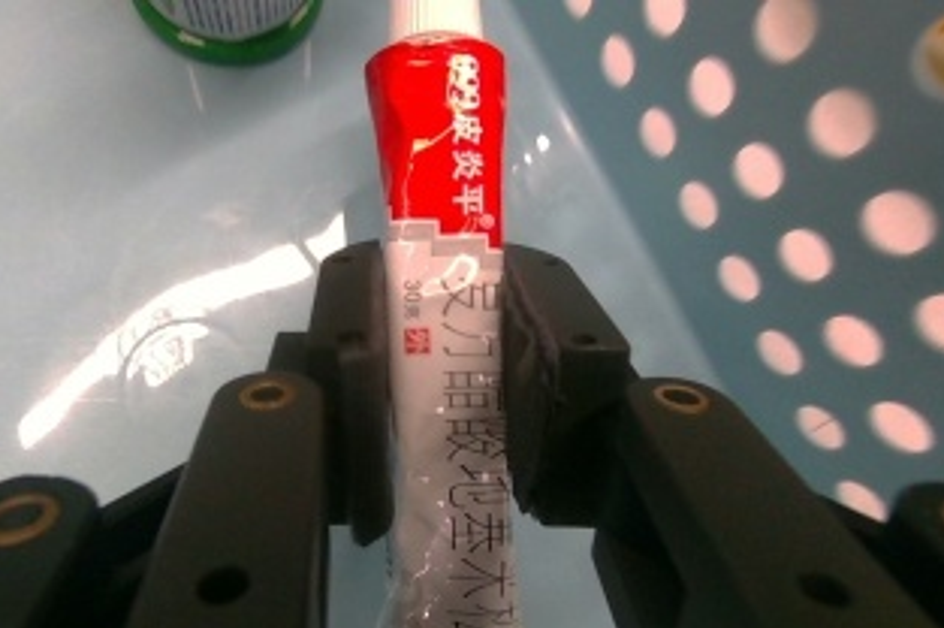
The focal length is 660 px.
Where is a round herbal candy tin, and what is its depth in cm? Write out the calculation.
Pixel: (227, 31)
Opposite edges: (155, 31), (306, 31)
Apparent size = 306 - 155 = 151 px
Real size ~ 2.9 cm
Depth = focal length * real size / apparent size = 660 * 2.9 / 151 = 12.7 cm
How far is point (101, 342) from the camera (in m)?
0.12
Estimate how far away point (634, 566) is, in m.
0.08
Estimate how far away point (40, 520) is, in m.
0.06
